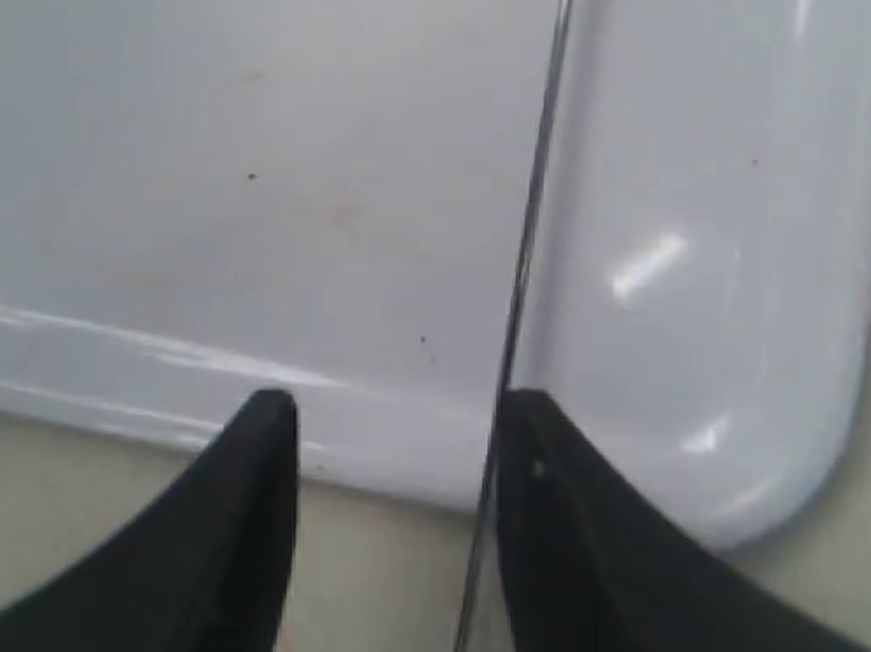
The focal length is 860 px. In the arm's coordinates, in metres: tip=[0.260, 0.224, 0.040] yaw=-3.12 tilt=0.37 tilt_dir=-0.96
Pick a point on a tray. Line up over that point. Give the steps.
Tray: at (197, 125)
Going straight down, the gripper lands at: (450, 374)
Error right in the picture: about -0.054 m
Error up in the picture: about 0.048 m
Picture right, in the arm's axes = (cos(yaw), sin(yaw)) = (cos(-3.12), sin(-3.12)) = (-1.000, -0.022)
Picture up, in the arm's axes = (-sin(yaw), cos(yaw)) = (0.022, -1.000)
Move = error right * picture right + error up * picture up = -0.054 * (-1.000, -0.022) + 0.048 * (0.022, -1.000) = (0.055, -0.047) m
New position = tip + move = (0.260, 0.224) + (0.055, -0.047) = (0.315, 0.177) m
Distance to move = sqrt(0.055^2 + (-0.047)^2) = 0.072 m
Lined up to begin with (within 0.02 m)? 0.072 >= 0.02, so no
